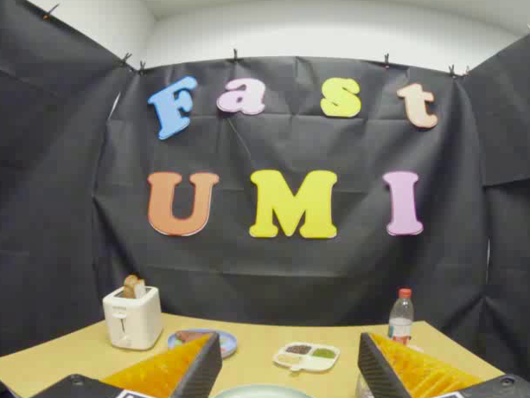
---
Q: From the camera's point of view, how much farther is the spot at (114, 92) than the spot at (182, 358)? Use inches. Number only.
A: 43.2
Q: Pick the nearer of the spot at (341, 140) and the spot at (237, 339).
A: spot at (237, 339)
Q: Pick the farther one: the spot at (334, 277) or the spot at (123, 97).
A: spot at (123, 97)
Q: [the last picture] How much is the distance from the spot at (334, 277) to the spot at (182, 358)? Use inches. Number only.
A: 39.9
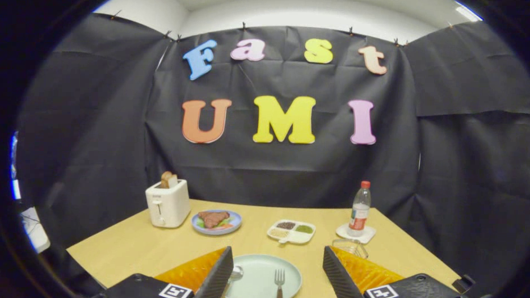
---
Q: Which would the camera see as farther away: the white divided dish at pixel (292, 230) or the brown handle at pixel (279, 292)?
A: white divided dish
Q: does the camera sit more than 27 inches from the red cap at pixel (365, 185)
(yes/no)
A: No
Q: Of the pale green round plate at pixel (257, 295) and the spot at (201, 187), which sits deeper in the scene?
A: spot at (201, 187)
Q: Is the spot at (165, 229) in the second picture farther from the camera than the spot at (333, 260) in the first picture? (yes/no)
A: No
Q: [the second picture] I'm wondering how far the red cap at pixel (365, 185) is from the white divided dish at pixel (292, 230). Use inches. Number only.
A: 12.4
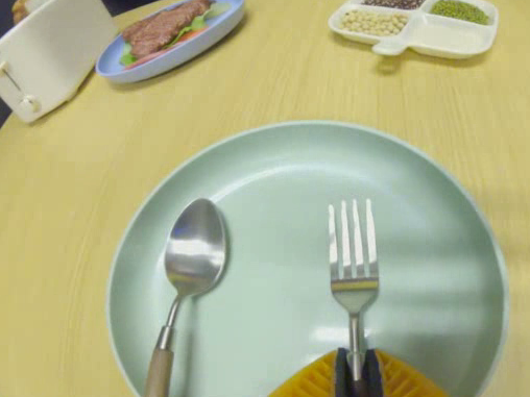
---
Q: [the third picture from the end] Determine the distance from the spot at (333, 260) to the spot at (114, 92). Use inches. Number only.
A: 56.0
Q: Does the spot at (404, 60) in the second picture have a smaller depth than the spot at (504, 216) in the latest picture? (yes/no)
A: No
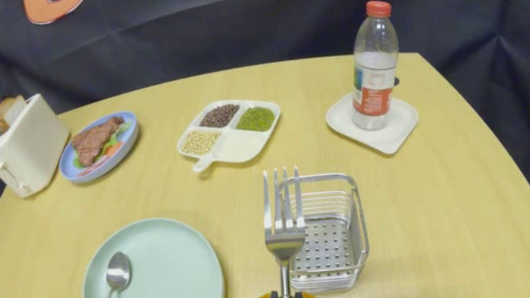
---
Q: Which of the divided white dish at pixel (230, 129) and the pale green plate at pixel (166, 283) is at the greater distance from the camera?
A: divided white dish
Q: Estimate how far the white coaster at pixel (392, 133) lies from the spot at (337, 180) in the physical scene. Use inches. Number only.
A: 5.1
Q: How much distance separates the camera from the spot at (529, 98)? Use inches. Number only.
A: 20.0
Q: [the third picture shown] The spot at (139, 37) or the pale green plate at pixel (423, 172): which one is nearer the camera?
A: pale green plate at pixel (423, 172)
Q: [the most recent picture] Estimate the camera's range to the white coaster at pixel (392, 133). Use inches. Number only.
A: 15.6
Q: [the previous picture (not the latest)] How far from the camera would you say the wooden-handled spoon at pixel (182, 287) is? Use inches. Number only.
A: 6.8
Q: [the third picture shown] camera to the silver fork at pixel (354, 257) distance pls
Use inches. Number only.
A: 6.3
